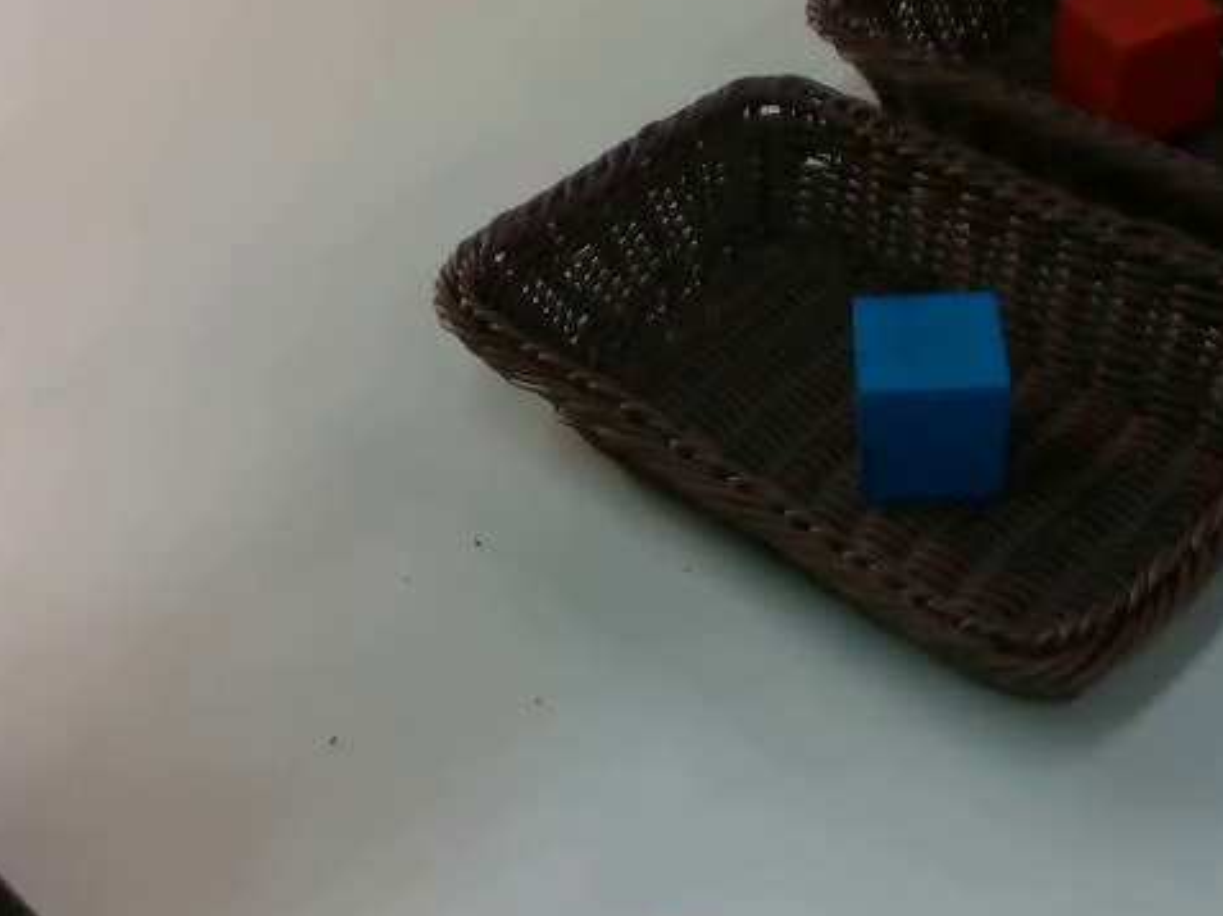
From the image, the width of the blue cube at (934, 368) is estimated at 48 millimeters.
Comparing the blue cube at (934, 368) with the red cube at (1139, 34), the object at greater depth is the red cube.
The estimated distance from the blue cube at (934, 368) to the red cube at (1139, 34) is 213 millimeters.
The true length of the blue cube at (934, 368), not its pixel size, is 68 millimeters.
